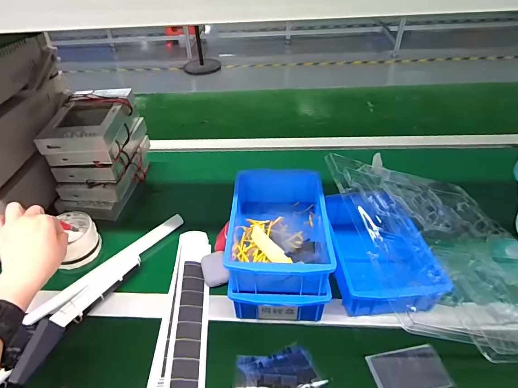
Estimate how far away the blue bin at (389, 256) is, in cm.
52.6
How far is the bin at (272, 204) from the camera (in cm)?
49.3
